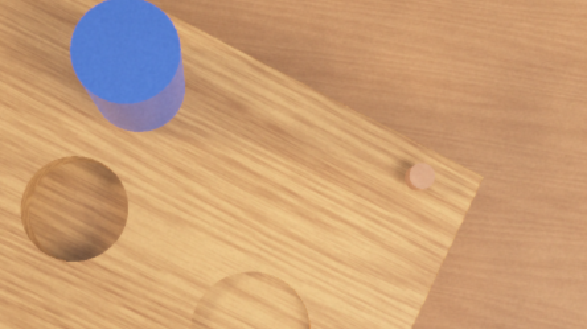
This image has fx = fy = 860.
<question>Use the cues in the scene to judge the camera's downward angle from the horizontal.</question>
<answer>81 degrees</answer>
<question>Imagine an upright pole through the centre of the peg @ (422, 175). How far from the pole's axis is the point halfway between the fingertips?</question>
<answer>0.107 meters</answer>
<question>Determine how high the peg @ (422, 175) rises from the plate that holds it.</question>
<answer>0.008 meters</answer>
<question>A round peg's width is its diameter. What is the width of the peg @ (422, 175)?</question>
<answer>0.009 meters</answer>
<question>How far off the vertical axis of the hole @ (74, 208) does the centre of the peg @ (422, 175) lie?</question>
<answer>0.122 meters</answer>
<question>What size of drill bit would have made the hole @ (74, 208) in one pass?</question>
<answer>0.037 meters</answer>
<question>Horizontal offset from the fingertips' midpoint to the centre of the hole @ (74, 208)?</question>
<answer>0.081 meters</answer>
